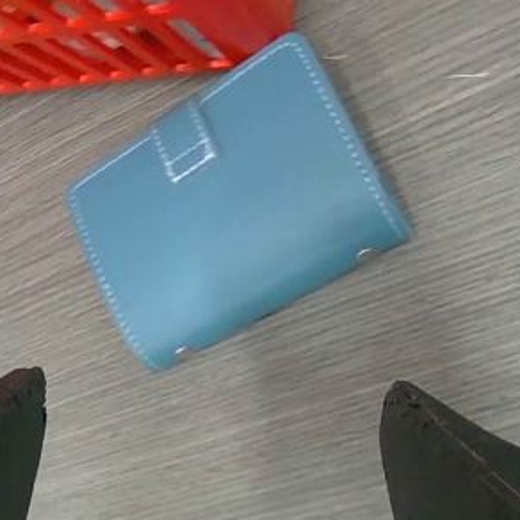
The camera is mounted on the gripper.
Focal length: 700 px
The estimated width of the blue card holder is 102 mm.
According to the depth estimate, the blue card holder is 228 mm from the camera.
